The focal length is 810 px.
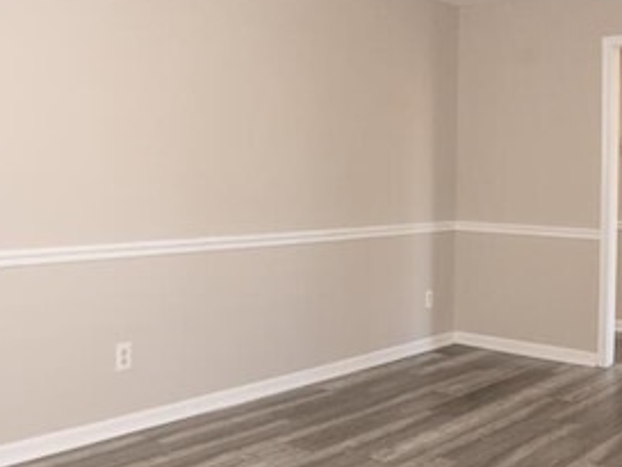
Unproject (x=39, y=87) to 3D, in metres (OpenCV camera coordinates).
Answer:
(-1.19, -0.64, 3.49)

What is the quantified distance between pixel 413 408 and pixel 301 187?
1.42m

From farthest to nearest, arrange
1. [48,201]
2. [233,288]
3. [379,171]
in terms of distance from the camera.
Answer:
[379,171] → [233,288] → [48,201]

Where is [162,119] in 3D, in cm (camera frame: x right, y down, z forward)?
(-74, -58, 400)

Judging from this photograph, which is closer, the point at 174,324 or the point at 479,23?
the point at 174,324

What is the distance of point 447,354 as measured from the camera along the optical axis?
5746 mm

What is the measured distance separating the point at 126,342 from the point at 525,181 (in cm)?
318

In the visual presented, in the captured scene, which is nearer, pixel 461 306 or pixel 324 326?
pixel 324 326

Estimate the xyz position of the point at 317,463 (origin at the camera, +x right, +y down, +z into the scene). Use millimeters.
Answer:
(28, 991, 3560)

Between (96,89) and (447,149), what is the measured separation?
303cm

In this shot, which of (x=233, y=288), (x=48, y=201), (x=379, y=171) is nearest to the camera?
(x=48, y=201)

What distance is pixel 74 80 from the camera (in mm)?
3606

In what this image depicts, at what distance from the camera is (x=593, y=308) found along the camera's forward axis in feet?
18.0

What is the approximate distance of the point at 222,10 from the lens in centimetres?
425

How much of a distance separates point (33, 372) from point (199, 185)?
49.5 inches

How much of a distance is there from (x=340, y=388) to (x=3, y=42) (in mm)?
2694

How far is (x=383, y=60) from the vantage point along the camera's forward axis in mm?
5347

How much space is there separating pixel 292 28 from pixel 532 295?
8.47 ft

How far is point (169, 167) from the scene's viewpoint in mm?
4060

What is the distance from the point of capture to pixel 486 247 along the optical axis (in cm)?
599

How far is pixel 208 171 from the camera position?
4.26 metres

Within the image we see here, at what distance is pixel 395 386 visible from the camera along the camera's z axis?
4.88m

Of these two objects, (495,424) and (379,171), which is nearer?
(495,424)
